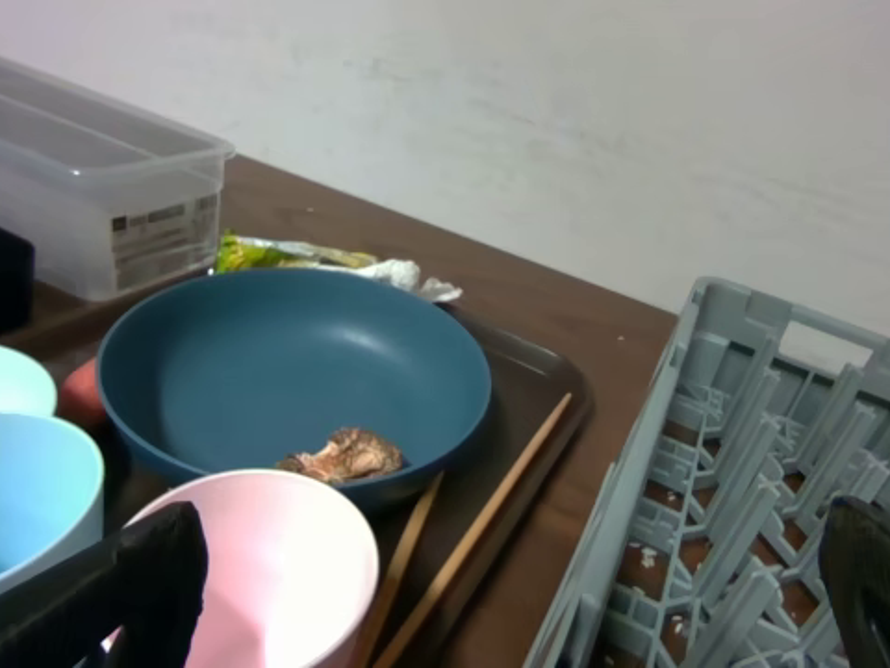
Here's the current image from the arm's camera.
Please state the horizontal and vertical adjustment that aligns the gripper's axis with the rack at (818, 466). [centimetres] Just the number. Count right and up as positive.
18.1, -15.2
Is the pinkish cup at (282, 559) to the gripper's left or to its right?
left
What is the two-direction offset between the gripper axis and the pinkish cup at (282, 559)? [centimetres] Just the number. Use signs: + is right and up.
-7.1, -6.8
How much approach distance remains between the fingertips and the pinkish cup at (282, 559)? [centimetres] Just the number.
6.4
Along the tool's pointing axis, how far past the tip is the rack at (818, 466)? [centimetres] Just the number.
22.3
